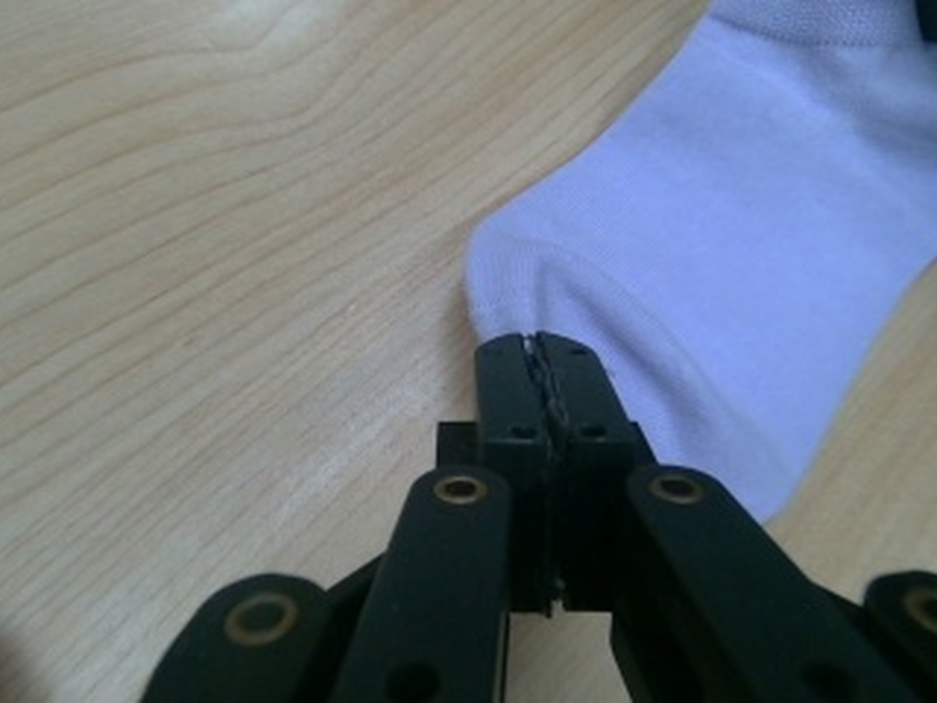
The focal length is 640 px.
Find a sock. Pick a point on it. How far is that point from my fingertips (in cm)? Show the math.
Where the fingertips would meet: pixel (517, 394), depth ≈ 11.4 cm
Sock: pixel (718, 250), depth ≈ 14.2 cm
Forward = object depth - fingertip depth = 14.2 - 11.4 = 2.8 cm
Right of the fingertips ≈ 4.8 cm
Down from the fingertips ≈ -3.0 cm
Distance = √(forward² + right² + down²) = √(2.8² + 4.8² + (-3.0)²) = 6.3 cm
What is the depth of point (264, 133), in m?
0.148
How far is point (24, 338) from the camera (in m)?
0.119
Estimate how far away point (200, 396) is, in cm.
12.0
